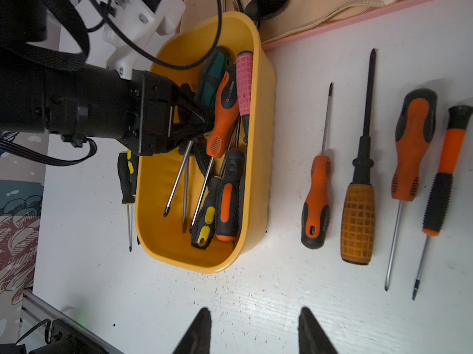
sideways offset of the orange-handled screwdriver @ (x=316, y=212) from fingertips: 2.3 inches to the right
fingertip plane to the orange-handled screwdriver @ (x=316, y=212): 4.5 inches
